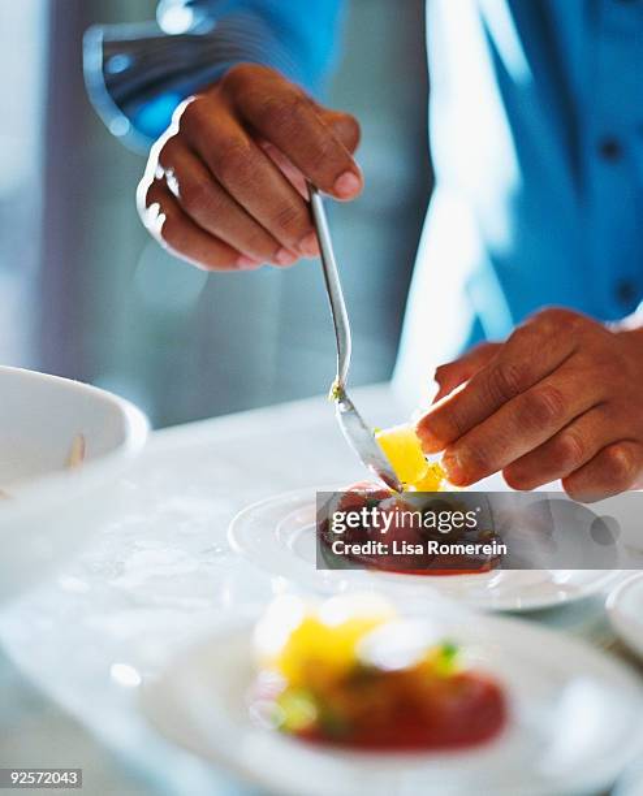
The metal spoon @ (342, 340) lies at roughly 94.6 cm from the camera.
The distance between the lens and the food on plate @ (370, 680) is 64.5 cm.
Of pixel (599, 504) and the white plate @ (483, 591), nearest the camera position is the white plate @ (483, 591).
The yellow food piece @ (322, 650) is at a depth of 65.4 cm.
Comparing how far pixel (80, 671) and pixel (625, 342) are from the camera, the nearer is pixel (80, 671).
